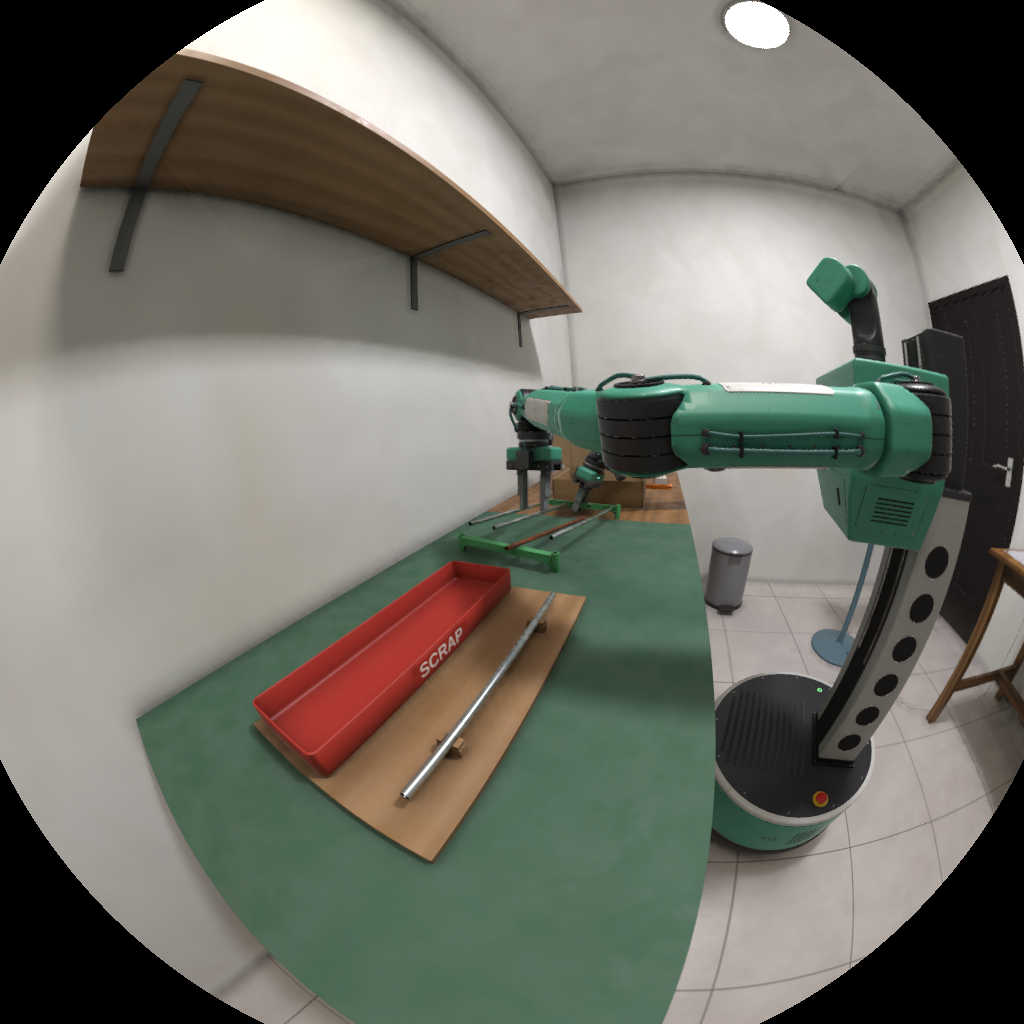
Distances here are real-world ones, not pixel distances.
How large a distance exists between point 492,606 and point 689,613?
0.307 meters

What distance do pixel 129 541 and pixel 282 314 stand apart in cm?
42.5

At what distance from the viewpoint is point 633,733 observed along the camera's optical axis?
27.6 cm

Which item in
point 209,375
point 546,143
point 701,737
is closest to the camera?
point 701,737

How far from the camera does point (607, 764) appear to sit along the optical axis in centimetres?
24.6

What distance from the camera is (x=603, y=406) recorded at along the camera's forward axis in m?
0.336

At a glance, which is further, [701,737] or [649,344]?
[649,344]

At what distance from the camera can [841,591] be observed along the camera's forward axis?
1.490m

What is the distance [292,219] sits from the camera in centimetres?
36.6

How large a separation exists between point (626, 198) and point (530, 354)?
4.960 feet

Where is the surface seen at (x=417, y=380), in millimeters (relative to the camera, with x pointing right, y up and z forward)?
(-229, 319, 769)

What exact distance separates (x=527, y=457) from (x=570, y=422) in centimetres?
24.5

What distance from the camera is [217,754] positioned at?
0.208 m

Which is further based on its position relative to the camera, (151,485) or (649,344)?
(649,344)

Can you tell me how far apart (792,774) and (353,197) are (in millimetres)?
1539

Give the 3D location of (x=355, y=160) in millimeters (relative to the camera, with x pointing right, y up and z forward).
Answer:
(-236, 530, 280)

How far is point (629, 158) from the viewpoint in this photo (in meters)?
1.228

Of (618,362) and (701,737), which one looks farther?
(618,362)

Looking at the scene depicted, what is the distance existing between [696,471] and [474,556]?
5.522 feet

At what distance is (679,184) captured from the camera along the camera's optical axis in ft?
4.265

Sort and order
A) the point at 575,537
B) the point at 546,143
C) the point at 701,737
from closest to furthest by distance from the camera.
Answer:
the point at 701,737
the point at 575,537
the point at 546,143

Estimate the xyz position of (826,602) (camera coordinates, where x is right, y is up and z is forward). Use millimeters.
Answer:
(1952, -562, 1439)

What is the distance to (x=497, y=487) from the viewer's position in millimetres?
1195
